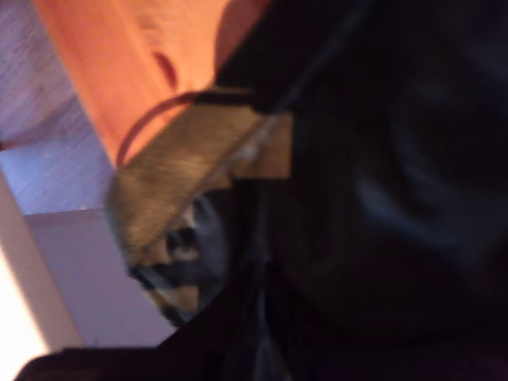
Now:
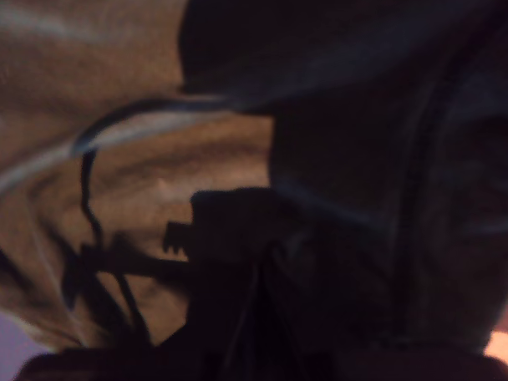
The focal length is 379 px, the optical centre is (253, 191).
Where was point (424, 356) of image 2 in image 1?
on the gripper
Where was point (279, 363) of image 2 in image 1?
on the gripper
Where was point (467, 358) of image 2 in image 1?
on the gripper
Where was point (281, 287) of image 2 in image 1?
on the gripper
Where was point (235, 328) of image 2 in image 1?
on the gripper
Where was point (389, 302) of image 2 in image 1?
out of view
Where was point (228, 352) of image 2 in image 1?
on the gripper
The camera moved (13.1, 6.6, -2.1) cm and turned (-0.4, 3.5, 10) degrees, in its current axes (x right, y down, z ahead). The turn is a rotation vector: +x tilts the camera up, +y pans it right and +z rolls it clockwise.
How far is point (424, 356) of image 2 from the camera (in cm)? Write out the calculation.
Same point in image 1: it moves with the camera, so can't triangulate
Depth by eye ≈ 5.6 cm
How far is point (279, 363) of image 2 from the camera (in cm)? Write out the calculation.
Same point in image 1: it moves with the camera, so can't triangulate
Depth by eye ≈ 9.7 cm
